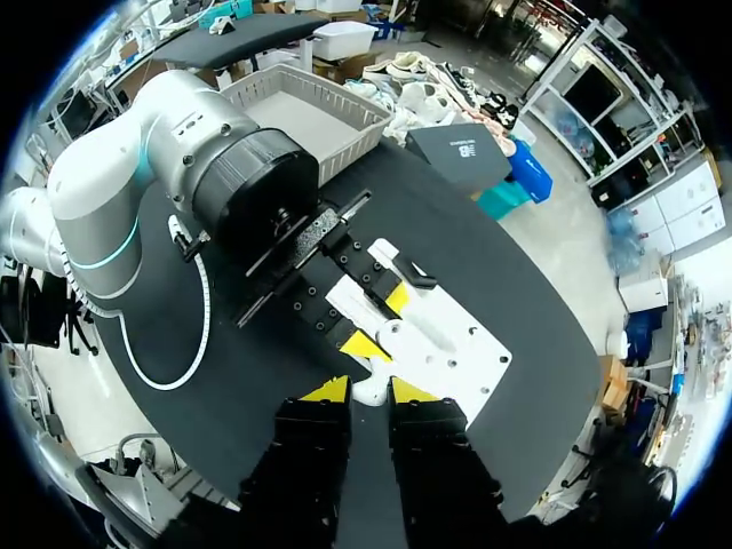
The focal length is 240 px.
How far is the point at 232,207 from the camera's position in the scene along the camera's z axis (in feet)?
0.28

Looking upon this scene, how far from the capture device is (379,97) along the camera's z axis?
0.65 metres

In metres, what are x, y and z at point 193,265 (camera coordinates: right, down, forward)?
(-0.282, -0.034, 0.309)

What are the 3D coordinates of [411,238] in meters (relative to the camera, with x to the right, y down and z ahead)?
(0.063, -0.077, 0.371)

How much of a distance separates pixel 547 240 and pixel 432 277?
168.6 centimetres

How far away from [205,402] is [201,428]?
0.165ft

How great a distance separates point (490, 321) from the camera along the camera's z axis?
1.190 ft

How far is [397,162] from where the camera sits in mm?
403

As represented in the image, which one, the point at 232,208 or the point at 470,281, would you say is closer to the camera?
the point at 232,208

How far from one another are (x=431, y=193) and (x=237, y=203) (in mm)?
377

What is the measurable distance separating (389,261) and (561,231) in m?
1.94

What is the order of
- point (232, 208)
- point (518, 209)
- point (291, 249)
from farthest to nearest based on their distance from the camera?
1. point (518, 209)
2. point (291, 249)
3. point (232, 208)

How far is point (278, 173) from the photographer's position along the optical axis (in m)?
0.09

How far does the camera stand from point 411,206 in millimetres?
385

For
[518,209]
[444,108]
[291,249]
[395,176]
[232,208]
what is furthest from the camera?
[518,209]

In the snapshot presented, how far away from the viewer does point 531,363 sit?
0.36 metres

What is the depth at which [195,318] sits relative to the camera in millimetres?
294

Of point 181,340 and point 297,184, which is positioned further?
point 181,340

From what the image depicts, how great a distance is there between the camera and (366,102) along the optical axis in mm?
339

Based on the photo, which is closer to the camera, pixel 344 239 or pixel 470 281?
pixel 344 239

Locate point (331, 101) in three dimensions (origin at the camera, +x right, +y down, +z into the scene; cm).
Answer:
(-8.1, -37.7, 37.7)

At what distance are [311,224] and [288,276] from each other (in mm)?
38

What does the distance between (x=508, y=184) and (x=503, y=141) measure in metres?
0.34
